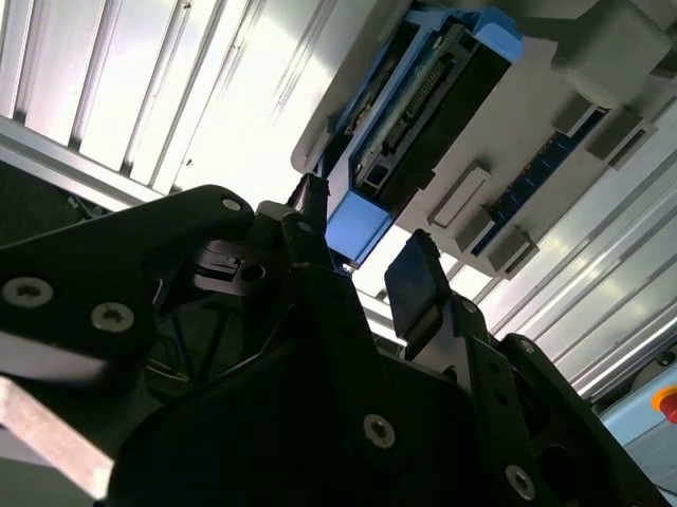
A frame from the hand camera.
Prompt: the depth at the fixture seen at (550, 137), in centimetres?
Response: Its depth is about 29.9 centimetres.

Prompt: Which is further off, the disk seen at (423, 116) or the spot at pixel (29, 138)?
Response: The spot at pixel (29, 138) is deeper.

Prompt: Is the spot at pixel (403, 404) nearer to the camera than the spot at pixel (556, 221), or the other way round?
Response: The spot at pixel (403, 404) is closest.

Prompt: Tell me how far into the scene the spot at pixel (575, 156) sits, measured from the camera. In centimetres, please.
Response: The spot at pixel (575, 156) sits about 30.9 centimetres away.

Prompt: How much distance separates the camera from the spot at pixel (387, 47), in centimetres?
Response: 25.1 centimetres, roughly.

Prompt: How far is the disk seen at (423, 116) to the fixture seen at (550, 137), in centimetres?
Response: Approximately 19.5 centimetres.

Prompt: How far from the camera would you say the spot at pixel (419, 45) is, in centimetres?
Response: Somewhere near 17.1 centimetres.

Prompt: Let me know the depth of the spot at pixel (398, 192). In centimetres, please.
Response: 16.6 centimetres from the camera.

